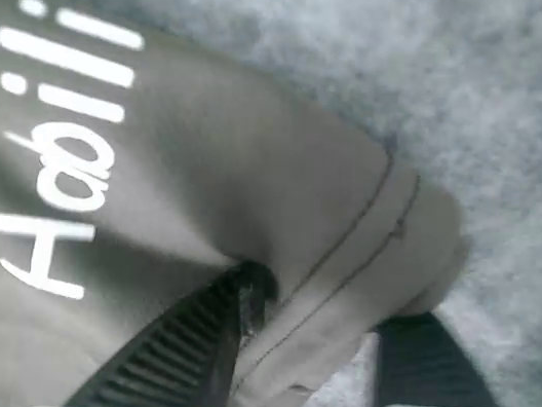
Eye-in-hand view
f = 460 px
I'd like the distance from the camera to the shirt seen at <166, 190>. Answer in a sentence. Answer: The distance between the lens and the shirt seen at <166, 190> is 11.8 cm.
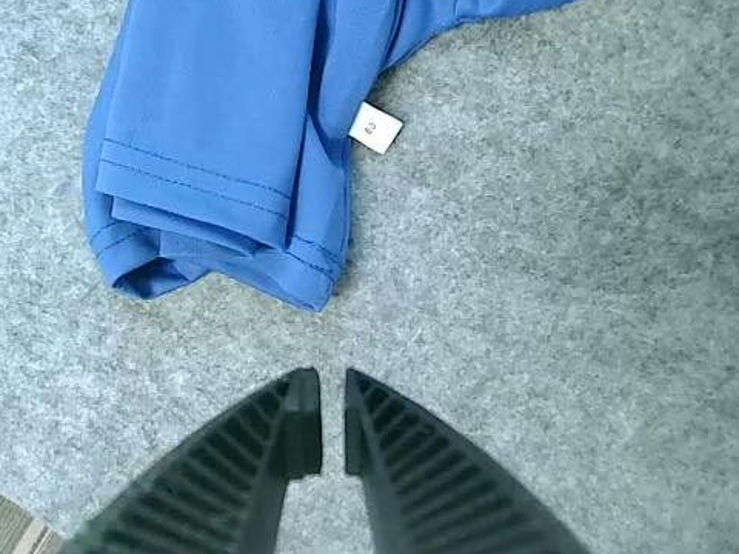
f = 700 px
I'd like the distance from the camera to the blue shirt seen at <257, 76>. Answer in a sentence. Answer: The distance between the lens and the blue shirt seen at <257, 76> is 19.1 cm.
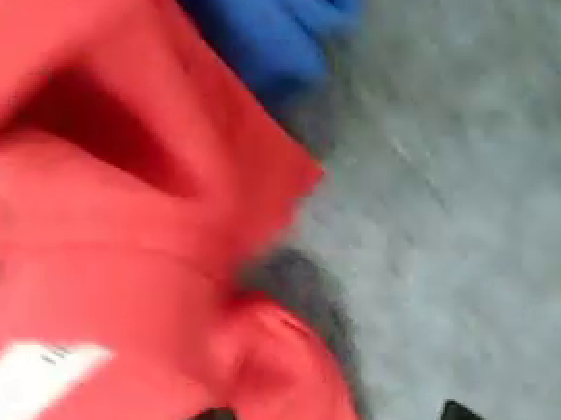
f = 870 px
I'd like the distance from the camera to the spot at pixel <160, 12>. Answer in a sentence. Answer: The distance between the lens and the spot at pixel <160, 12> is 13.2 cm.
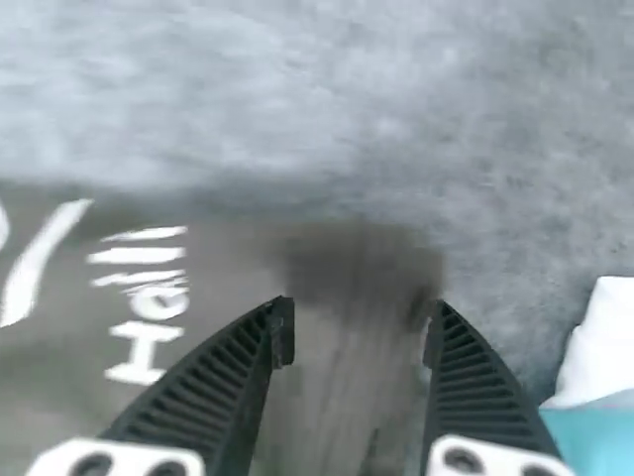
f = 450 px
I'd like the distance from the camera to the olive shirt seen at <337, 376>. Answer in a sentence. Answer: The distance between the lens and the olive shirt seen at <337, 376> is 15.2 cm.
